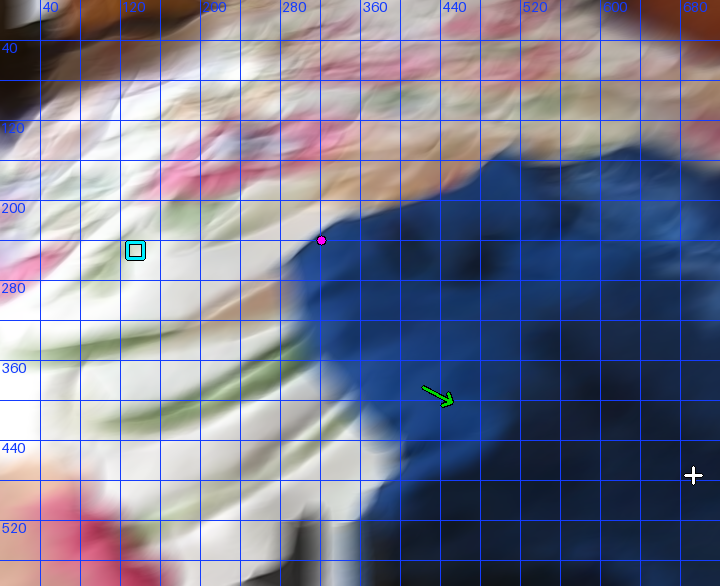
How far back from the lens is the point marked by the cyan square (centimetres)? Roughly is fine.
35 centimetres.
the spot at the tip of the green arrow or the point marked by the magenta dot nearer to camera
The spot at the tip of the green arrow.
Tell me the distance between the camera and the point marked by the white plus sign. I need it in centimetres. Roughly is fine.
15 centimetres.
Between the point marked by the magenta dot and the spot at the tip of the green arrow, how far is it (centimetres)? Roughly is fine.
14 centimetres.
